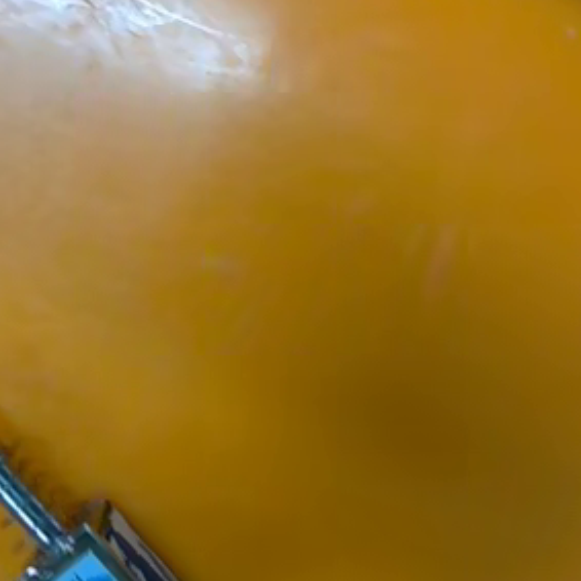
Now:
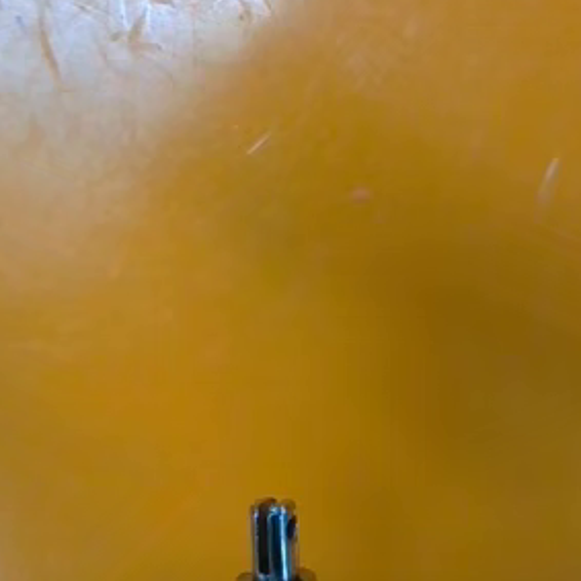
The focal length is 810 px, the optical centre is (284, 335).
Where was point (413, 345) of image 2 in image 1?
[292, 441]
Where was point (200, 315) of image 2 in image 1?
[43, 406]
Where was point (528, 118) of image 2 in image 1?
[417, 183]
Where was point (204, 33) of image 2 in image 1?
[45, 84]
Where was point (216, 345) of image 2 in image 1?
[62, 442]
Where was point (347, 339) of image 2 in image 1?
[216, 434]
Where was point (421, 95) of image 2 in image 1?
[296, 157]
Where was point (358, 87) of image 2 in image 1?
[223, 147]
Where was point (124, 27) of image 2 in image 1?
out of view
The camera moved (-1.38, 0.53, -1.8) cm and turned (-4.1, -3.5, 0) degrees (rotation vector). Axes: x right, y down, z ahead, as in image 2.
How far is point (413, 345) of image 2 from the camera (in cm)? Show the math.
Match in image 1: (292, 441)
Lens distortion: small
Corrected for the turn = (292, 441) rotated by (4.1, 3.5, 0) degrees = (341, 383)
Disparity in x = 341 - 413 = -72 px
Pixels from centre = 341 - 284 = 57 px
Depth = (focal length * move right - pixels from centre * move ahead) / disparity = (810 * (-1.38) - 57 * (-1.8)) / (-72) = (-1117.8 - (-102.6)) / (-72) = -1015.2 / (-72) = 14.1 cm
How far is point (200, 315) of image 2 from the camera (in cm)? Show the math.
Match in image 1: (43, 406)
Lens distortion: small
Corrected for the turn = (43, 406) rotated by (4.1, 3.5, 0) degrees = (97, 347)
Disparity in x = 97 - 200 = -103 px
Pixels from centre = 97 - 284 = -187 px
Depth = (focal length * move right - pixels from centre * move ahead) / disparity = (810 * (-1.38) - (-187) * (-1.8)) / (-103) = (-1117.8 - 336.6) / (-103) = -1454.4 / (-103) = 14.1 cm
